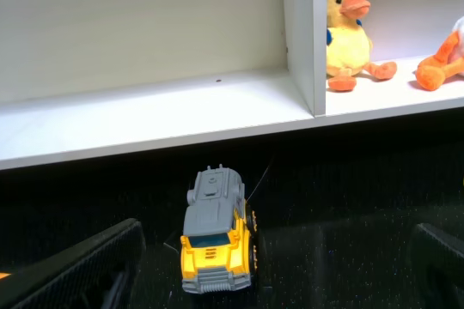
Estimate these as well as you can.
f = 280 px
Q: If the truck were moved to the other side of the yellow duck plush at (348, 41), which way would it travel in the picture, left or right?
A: Right.
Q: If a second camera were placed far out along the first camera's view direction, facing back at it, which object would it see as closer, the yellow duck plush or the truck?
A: The yellow duck plush.
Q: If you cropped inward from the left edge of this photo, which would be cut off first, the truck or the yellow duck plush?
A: The truck.
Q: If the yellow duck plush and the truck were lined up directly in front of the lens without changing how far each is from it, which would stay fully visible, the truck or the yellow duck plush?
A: The truck.
